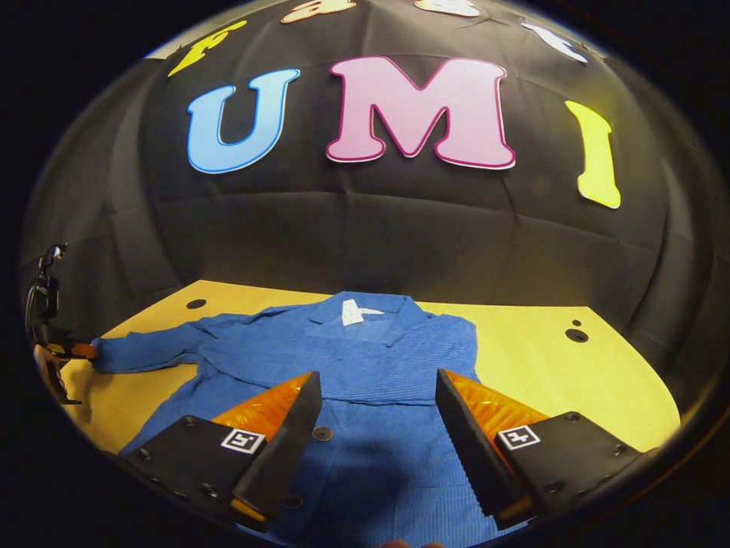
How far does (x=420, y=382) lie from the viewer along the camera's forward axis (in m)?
0.26

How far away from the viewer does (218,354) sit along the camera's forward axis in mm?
309

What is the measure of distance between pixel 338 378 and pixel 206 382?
185mm

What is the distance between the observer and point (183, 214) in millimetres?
495

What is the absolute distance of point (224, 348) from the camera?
328 mm

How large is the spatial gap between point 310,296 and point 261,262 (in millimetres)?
158

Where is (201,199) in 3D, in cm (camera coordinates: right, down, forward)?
(-41.7, -21.5, 48.7)

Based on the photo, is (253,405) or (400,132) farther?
(400,132)

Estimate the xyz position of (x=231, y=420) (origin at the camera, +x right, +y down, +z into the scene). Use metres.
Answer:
(-0.061, 0.073, 0.078)

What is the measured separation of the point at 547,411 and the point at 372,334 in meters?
0.30

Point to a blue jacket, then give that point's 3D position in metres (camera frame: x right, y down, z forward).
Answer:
(374, 357), at (0.013, 0.134, 0.327)

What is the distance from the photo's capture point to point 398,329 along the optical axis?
395 mm

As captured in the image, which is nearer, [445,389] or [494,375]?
[445,389]

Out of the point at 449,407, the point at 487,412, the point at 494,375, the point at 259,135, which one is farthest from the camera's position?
the point at 259,135

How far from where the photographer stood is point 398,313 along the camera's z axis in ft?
1.45

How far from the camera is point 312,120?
389 mm

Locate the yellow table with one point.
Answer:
(572,380)

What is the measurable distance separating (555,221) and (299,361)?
553mm

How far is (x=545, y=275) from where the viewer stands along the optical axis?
1.430 feet
